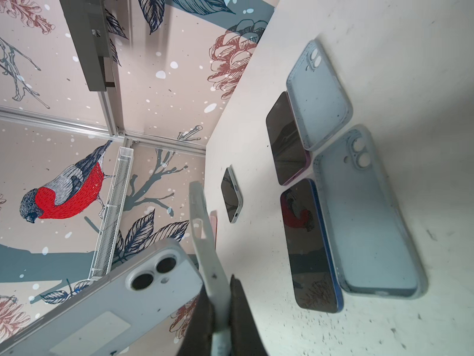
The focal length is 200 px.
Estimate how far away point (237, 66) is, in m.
0.60
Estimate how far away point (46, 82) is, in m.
0.68
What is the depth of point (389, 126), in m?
0.19
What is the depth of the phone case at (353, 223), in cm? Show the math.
Real size ≈ 7.4 cm
Endpoints: (327, 234), (397, 207)
Size in pixels = √((397 - 327)² + (234 - 207)²) = 75 px
Depth = focal length × real size / size in pixels = 200 × 7.4 / 75 = 19.7 cm
